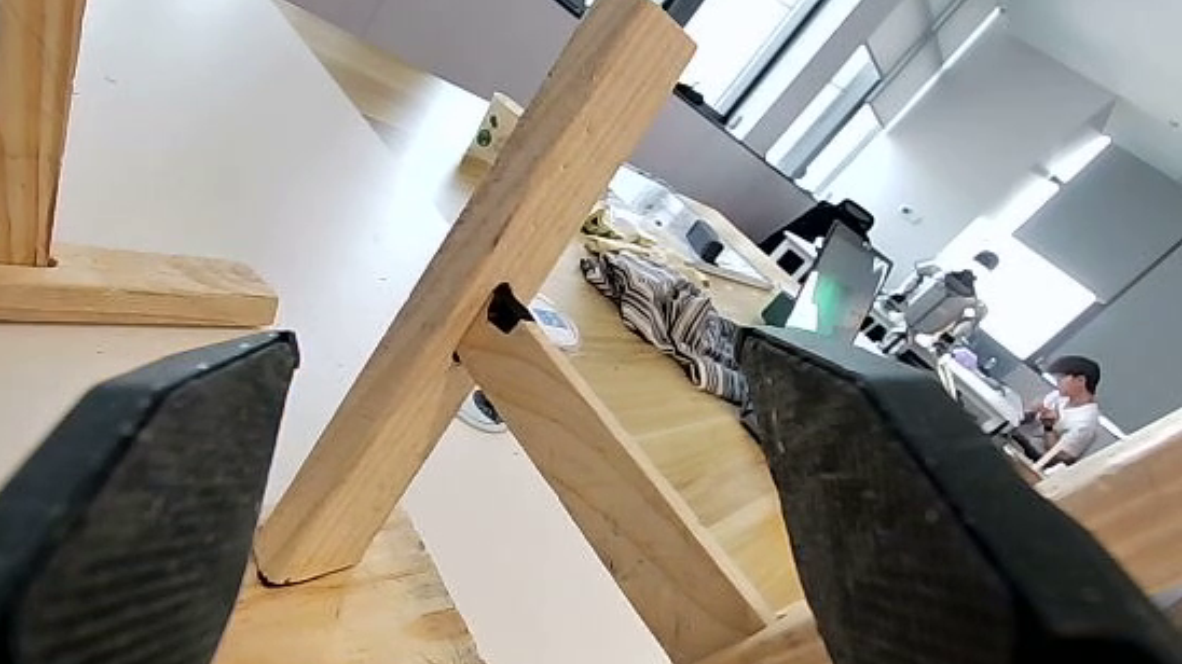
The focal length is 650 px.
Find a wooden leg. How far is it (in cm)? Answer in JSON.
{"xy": [682, 585], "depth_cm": 15.0}
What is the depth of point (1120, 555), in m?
0.09
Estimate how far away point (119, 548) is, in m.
0.06
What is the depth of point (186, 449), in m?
0.07
